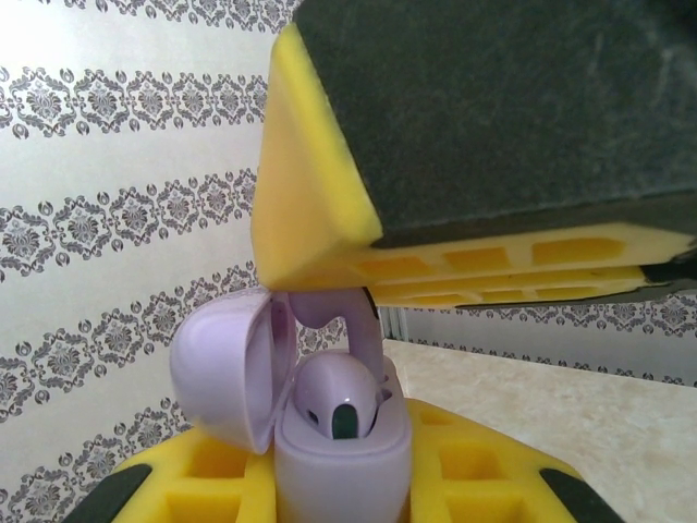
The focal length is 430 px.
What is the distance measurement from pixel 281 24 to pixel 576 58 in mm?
759

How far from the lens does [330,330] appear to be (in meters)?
0.785

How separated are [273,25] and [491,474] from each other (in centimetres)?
74.9

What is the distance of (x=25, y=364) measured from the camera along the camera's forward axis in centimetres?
43.7

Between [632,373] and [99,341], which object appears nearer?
[99,341]

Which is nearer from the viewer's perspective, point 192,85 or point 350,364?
point 350,364

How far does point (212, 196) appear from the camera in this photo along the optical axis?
60.0cm

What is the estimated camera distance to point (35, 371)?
0.443 metres

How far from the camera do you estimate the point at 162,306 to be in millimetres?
548

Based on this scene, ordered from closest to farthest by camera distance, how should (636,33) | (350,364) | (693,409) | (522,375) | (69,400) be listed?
1. (636,33)
2. (350,364)
3. (69,400)
4. (693,409)
5. (522,375)

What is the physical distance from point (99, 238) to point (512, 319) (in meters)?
0.651

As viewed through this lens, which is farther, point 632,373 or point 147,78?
point 632,373

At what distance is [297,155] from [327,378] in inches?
1.26

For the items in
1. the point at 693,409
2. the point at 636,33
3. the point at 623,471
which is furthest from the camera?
the point at 693,409

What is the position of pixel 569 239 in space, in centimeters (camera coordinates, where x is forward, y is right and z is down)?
(4.2, 2.2, -0.3)

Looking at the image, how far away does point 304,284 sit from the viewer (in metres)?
0.064

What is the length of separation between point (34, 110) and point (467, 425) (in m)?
0.534

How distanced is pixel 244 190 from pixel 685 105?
2.095 ft

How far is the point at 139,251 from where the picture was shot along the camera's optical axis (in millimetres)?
525

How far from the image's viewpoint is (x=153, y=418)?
1.767 feet

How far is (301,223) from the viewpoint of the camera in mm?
54

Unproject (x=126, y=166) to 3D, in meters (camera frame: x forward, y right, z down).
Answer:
(0.511, -0.257, -0.119)

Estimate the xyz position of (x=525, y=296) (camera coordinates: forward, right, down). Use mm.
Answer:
(82, 35, 6)
